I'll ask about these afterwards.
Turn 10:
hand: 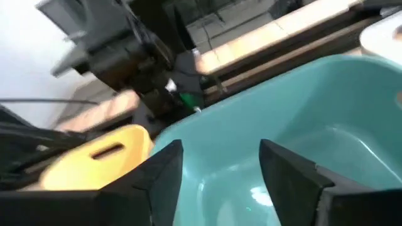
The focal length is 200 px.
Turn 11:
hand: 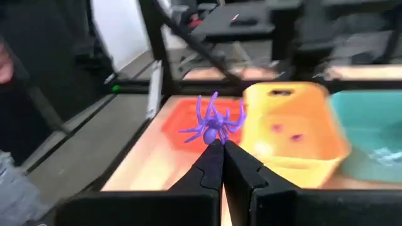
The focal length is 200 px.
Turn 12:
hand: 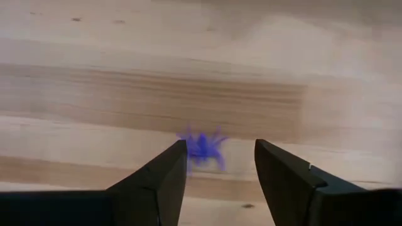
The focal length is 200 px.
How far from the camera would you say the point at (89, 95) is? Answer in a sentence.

I'd estimate 11.6 cm.

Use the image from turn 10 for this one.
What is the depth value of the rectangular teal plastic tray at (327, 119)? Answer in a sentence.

I'd say 20.2 cm.

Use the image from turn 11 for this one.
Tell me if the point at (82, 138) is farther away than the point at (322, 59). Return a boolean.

true

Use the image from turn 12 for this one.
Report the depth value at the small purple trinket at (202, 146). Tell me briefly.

Roughly 12.6 cm from the viewpoint.

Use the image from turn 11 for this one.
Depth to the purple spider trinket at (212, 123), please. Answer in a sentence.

It's roughly 12.7 cm from the lens.

